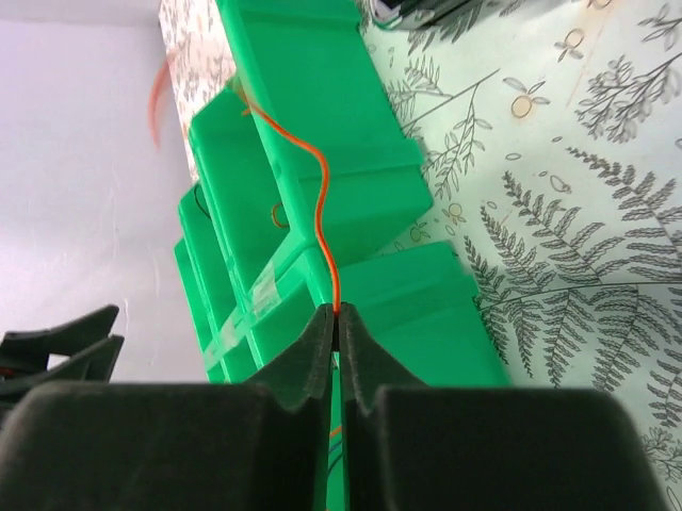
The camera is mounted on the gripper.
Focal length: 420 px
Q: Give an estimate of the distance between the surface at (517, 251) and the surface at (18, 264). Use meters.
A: 0.73 m
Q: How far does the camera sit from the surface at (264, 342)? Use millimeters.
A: 252 mm
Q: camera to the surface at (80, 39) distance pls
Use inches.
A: 26 in
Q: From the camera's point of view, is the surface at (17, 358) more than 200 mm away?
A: Yes
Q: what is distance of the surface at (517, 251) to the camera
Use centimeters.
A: 18 cm
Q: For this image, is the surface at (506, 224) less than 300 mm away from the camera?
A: Yes
